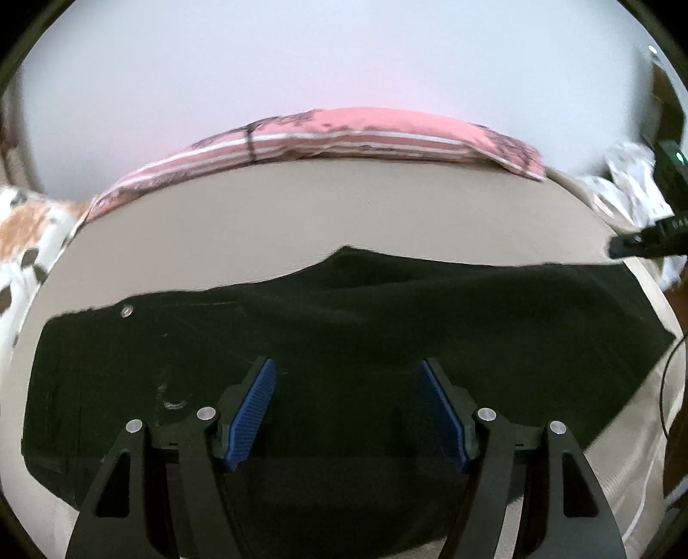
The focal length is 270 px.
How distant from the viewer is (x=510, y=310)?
0.150 metres

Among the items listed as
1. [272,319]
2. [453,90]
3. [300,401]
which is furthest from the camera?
[453,90]

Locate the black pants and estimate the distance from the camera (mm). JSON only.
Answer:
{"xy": [344, 323], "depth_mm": 144}

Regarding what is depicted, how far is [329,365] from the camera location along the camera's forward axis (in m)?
0.131

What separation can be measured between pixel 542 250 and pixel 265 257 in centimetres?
33.9

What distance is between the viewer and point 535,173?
1.524ft

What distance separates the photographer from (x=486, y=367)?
0.133 m

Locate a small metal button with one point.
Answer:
[127, 311]

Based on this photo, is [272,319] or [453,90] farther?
[453,90]

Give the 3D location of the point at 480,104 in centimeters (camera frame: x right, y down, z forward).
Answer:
(34.7, -47.8, 48.8)

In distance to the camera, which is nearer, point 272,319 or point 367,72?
point 272,319

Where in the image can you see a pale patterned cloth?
(632, 185)

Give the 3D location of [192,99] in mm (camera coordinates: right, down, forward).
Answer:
(-339, -427, 400)

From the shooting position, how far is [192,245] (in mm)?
252

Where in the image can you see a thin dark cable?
(661, 387)

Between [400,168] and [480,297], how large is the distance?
12.92 inches

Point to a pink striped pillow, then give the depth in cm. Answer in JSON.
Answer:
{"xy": [366, 129], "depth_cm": 36.7}

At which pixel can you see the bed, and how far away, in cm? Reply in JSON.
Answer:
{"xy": [301, 207], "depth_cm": 30.2}

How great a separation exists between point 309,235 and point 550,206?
0.473 m

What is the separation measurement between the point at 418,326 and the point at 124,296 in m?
0.270

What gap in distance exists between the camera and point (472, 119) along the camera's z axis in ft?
1.697

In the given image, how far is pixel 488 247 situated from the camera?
269 millimetres

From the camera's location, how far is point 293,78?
1.389ft
